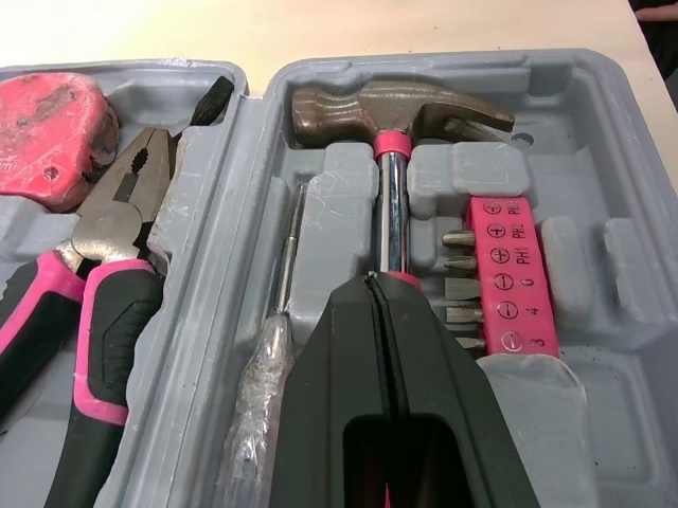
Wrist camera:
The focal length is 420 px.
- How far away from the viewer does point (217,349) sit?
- 10.2 centimeters
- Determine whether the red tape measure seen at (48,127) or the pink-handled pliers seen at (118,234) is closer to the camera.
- The pink-handled pliers
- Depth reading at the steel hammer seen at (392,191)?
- 12.6 centimeters
